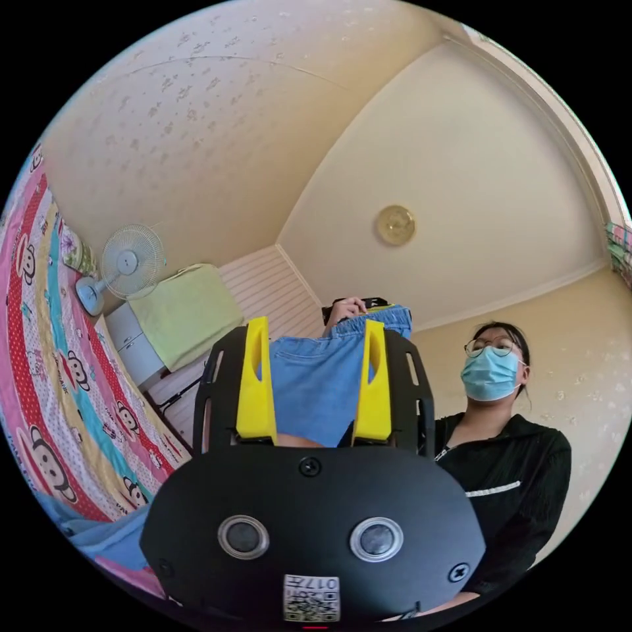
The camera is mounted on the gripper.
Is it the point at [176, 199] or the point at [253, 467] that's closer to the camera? the point at [253, 467]
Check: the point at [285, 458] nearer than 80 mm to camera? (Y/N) Y
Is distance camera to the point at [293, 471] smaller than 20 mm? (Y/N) N
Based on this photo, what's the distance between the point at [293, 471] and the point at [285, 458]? around 5 mm
